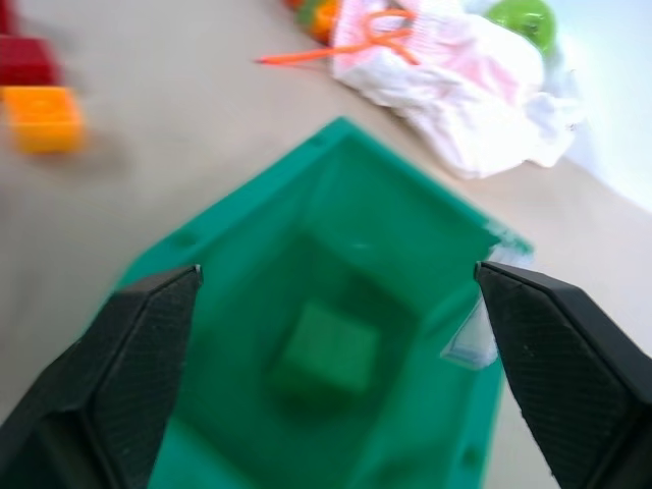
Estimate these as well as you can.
In camera coordinates, the green block near <328, 351> has a depth of 19 centimeters.
Of the spot at pixel <339, 57> and the spot at pixel <144, 336>, the shallower in depth is the spot at pixel <144, 336>.
The camera is separated from the spot at pixel <581, 355> by 6 centimeters.
Looking at the spot at pixel <480, 47> and the spot at pixel <547, 62>, the one further back is the spot at pixel <547, 62>.
The z-distance from the camera to the spot at pixel <513, 173> is 42 centimeters.
The estimated depth of the spot at pixel <474, 67> from the camera is 37 centimeters.
